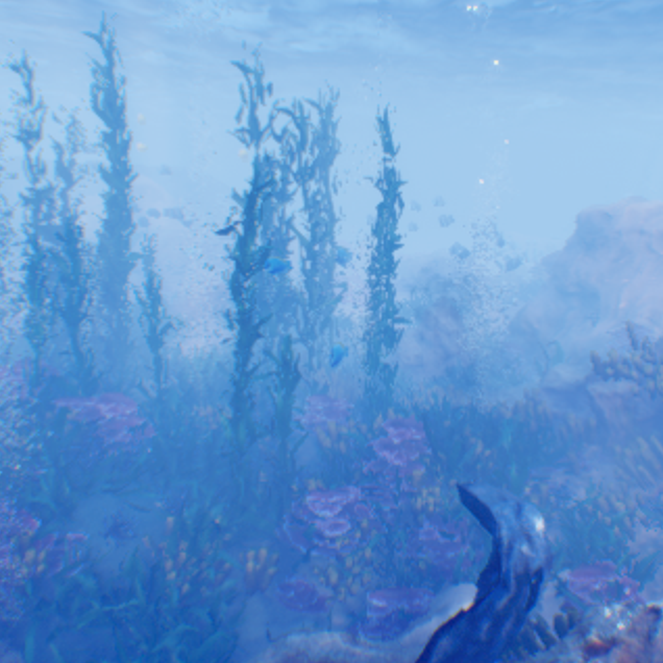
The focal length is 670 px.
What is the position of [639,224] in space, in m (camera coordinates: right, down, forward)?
(10.28, -3.61, 21.07)

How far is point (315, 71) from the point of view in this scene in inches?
1595

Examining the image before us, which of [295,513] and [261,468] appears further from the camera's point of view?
[261,468]

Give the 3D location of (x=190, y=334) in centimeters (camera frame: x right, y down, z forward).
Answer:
(-452, -2, 2267)

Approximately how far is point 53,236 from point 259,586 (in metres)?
10.2

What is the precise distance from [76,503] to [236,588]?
2891 millimetres

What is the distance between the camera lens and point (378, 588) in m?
10.3

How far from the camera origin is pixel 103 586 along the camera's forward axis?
1021cm

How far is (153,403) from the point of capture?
15.0m

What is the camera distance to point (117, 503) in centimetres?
1198

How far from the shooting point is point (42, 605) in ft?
31.9

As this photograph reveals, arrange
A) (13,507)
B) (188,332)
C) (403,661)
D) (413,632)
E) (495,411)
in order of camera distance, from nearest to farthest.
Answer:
(403,661)
(413,632)
(13,507)
(495,411)
(188,332)

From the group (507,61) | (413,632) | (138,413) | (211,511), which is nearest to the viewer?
(413,632)

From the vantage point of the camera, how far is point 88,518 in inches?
451

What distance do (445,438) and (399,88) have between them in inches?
1510

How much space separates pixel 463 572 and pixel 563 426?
438 cm

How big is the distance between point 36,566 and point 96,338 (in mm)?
9359

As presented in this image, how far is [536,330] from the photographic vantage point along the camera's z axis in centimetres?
2369

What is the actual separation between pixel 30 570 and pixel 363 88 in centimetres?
4262

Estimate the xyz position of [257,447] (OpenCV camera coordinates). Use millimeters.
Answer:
(-1455, 2327, 14400)

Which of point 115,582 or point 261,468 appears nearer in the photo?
point 115,582

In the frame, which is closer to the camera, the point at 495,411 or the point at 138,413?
the point at 138,413

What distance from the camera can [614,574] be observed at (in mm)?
9597
